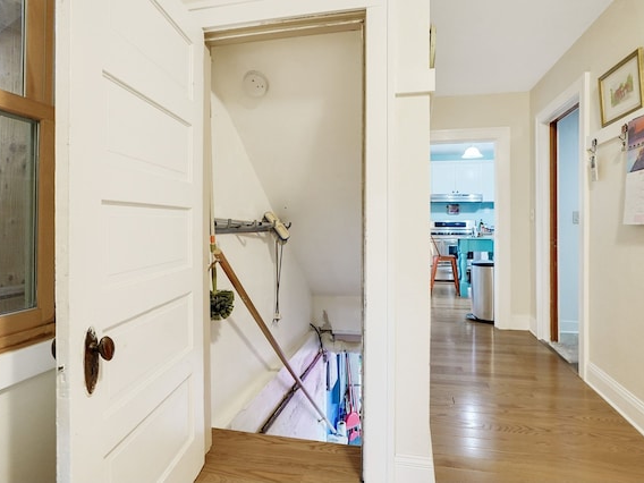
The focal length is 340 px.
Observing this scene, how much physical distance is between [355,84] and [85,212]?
1585 millimetres

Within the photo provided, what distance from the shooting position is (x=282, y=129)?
7.12ft

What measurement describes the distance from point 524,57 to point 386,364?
2.74 m

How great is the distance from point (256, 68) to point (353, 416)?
3.58 meters

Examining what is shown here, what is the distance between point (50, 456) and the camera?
1.00 metres

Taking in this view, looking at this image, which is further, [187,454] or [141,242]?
[187,454]

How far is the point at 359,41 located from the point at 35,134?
58.4 inches

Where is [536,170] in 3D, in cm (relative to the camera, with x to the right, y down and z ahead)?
(196, -65, 319)

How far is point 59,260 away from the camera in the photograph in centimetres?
74

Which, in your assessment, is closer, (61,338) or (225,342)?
(61,338)

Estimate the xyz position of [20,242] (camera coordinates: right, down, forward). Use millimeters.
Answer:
(-888, 2, 969)

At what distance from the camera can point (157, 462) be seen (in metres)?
1.10

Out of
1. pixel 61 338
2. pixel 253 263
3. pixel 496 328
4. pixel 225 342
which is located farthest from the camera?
pixel 496 328

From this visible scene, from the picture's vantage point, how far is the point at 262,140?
7.36 feet

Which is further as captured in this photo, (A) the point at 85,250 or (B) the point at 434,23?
(B) the point at 434,23

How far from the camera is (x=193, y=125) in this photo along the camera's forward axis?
1318mm

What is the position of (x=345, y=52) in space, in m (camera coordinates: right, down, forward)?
(0.12, -1.00, 1.80)

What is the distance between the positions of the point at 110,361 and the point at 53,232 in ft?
1.56

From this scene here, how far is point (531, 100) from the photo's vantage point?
333 centimetres

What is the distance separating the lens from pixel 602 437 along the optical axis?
5.66ft

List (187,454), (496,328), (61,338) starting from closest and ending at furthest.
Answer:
(61,338)
(187,454)
(496,328)

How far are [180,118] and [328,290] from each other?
2.84m

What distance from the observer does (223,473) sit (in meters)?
1.45
